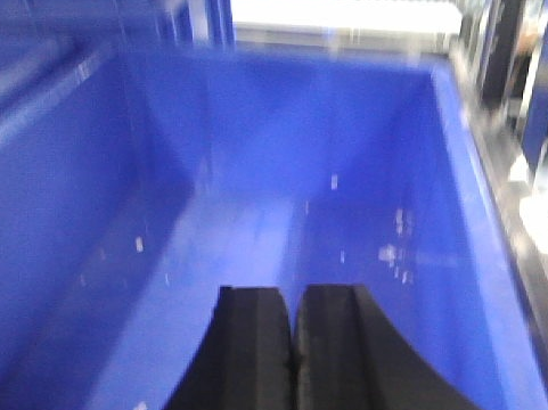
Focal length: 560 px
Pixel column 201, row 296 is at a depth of 521 mm.
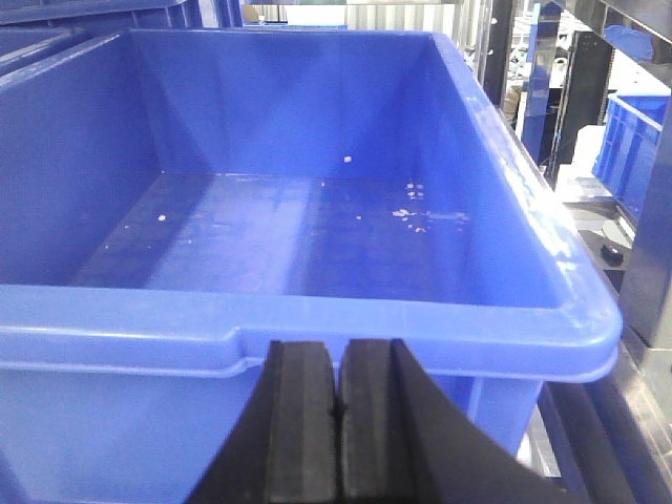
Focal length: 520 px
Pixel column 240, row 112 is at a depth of 595 mm.
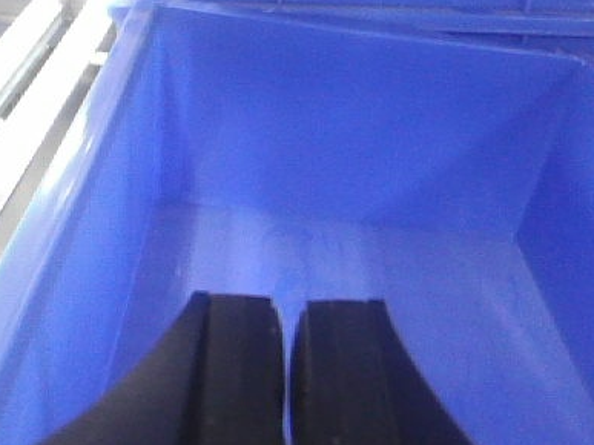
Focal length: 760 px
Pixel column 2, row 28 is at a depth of 1040 mm.
